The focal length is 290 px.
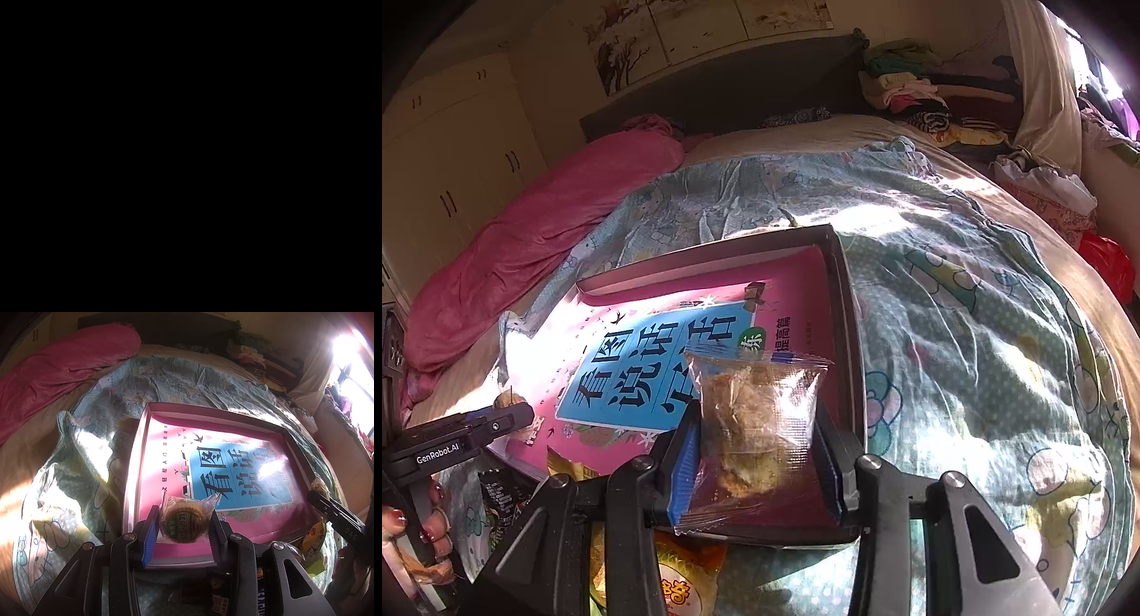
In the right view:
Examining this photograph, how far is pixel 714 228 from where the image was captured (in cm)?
36.5

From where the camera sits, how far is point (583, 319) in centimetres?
28.7

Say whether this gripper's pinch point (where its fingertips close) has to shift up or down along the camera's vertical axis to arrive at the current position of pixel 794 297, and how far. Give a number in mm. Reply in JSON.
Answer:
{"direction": "up", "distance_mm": 62}

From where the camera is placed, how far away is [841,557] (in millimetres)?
98

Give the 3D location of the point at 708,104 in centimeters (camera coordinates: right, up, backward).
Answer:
(-31.9, 149.0, -146.5)

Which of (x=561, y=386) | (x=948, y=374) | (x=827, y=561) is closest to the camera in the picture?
(x=827, y=561)

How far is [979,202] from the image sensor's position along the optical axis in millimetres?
277

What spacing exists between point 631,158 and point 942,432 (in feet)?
3.176

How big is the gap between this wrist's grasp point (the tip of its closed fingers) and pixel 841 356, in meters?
0.061

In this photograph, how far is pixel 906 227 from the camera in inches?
10.65

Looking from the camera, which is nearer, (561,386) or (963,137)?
(561,386)

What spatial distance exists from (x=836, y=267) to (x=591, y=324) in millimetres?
248

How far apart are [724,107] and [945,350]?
199.4cm

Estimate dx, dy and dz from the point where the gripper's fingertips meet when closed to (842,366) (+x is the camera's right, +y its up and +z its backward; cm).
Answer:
(4.6, 1.7, -2.8)

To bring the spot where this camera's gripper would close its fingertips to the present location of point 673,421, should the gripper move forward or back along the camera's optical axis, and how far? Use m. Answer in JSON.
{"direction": "forward", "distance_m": 0.037}

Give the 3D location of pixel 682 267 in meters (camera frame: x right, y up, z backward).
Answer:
(-0.075, 0.064, -0.278)

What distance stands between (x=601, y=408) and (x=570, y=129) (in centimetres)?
272.9

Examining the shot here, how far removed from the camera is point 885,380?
0.152m

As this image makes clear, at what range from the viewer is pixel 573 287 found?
0.982 ft

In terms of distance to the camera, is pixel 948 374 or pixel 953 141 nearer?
pixel 948 374

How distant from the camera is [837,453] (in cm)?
8.1

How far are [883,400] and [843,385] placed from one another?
2.5 centimetres

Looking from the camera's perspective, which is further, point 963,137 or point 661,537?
point 963,137

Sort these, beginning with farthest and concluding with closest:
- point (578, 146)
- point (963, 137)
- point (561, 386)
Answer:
point (578, 146), point (963, 137), point (561, 386)

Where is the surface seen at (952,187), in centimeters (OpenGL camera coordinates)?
(28.5, 21.0, -31.7)

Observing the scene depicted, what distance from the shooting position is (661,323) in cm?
24.0

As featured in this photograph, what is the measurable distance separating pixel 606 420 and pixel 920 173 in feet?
1.777
